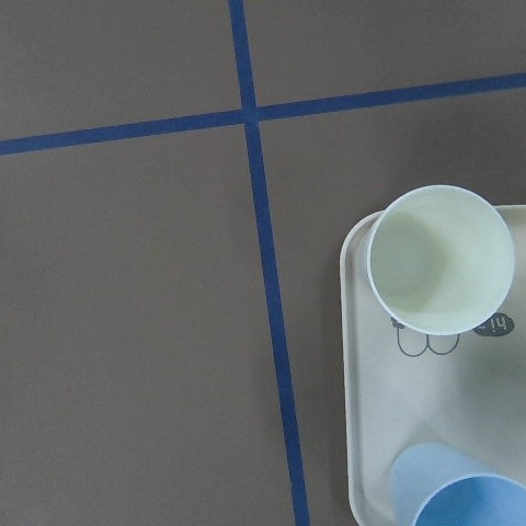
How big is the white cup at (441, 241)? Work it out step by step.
Physical span ≈ 8.0 cm
Opposite edges: (441, 185), (441, 334)
Span in pixels = 334 − 185 = 149 px
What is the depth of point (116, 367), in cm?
35.0
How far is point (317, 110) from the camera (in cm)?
35.2
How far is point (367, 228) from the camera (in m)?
0.348
